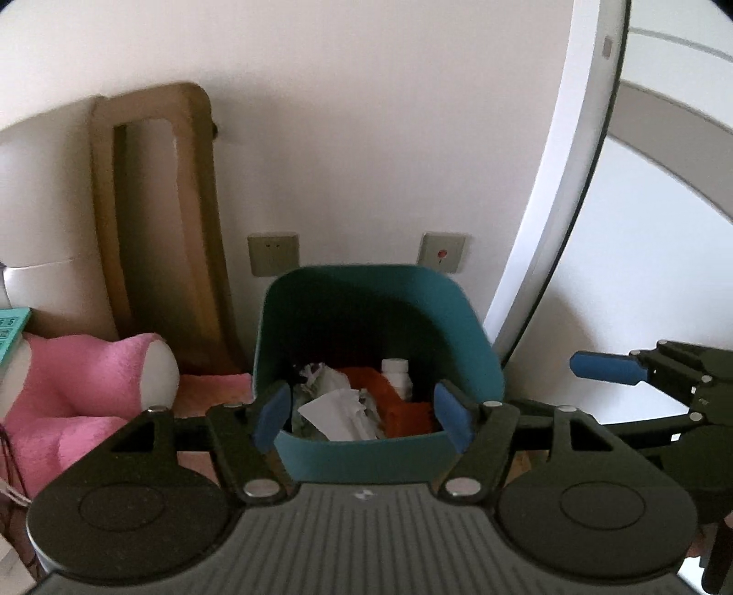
Identify whichever of the spot at pixel (479, 473) and the spot at pixel (163, 352) lies farther from the camera. Answer in JSON.

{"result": "spot at pixel (163, 352)"}

Identify whichever of the spot at pixel (198, 323) and the spot at pixel (222, 136) lies farther from the camera. Answer in JSON.

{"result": "spot at pixel (198, 323)"}

Identify whichever of the spot at pixel (529, 101) and the spot at pixel (174, 345) lies farther from the camera. Answer in JSON.

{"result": "spot at pixel (174, 345)"}

So how far is the spot at pixel (198, 323) from the spot at pixel (479, 473)? Use centimeters. Roughly is fine. Answer in JSON.

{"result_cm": 50}

Find the distance between the spot at pixel (299, 261) and the camera. Use centimeters. Roughly is fine. Answer in JSON.

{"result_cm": 55}

